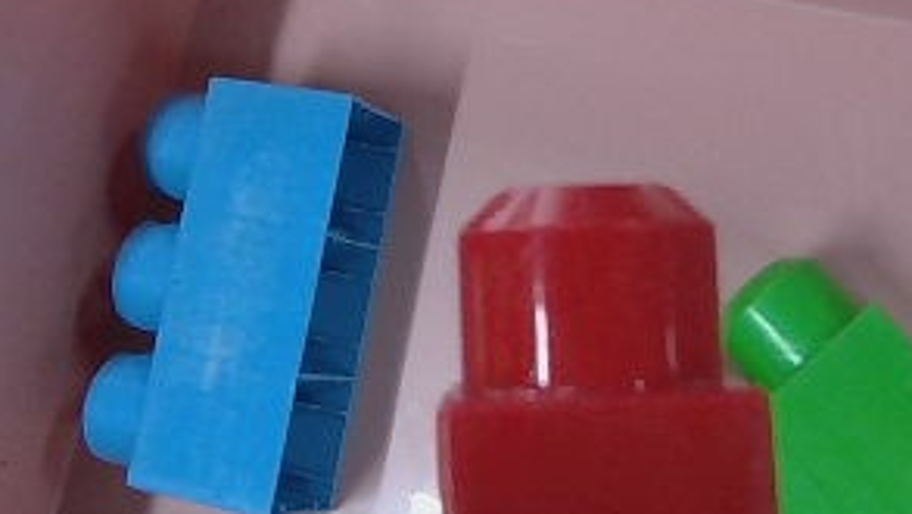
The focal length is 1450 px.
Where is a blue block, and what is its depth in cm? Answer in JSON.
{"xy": [250, 288], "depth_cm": 32.9}
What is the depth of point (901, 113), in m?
0.32
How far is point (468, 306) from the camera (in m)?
0.16
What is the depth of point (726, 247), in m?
0.33
